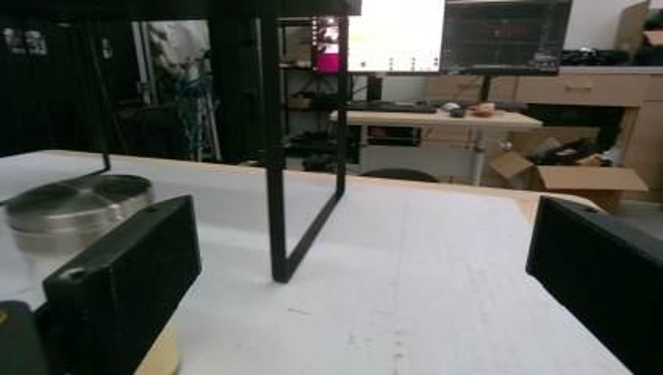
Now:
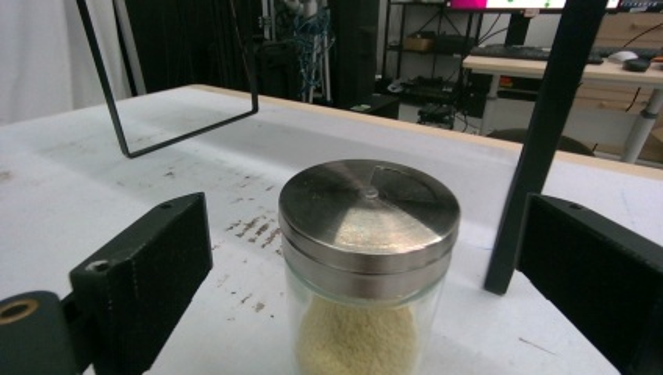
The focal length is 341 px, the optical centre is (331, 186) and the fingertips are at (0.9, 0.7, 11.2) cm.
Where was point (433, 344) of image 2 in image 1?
[217, 326]
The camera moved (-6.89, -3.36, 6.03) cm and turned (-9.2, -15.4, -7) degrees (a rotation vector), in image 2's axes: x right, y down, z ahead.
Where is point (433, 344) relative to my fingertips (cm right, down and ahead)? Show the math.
Same point in image 1: (217, 326)
Lens distortion: small
With the camera's turn undone = (217, 326) rotated by (9.2, 15.4, 7) degrees = (304, 252)
Disparity in x = 304 - 433 = -129 px
Pixels from centre = 304 - 331 = -27 px
Depth = (focal length · move right - pixels from centre · move ahead) / disparity = (341 · (-6.89) - (-27) · 6.03) / (-129) = (-2349.49 - (-162.81)) / (-129) = -2186.68 / (-129) = 17.0 cm
Right of the camera ≈ 5.2 cm
Down from the camera ≈ 8.0 cm
Offset = (right, down, depth) - fingertips = (5.2, 8.0, 17.0) - (0.9, 0.7, 11.2) = (4.3, 7.3, 5.8) cm
If I closed now, would that point be between the fingertips? no
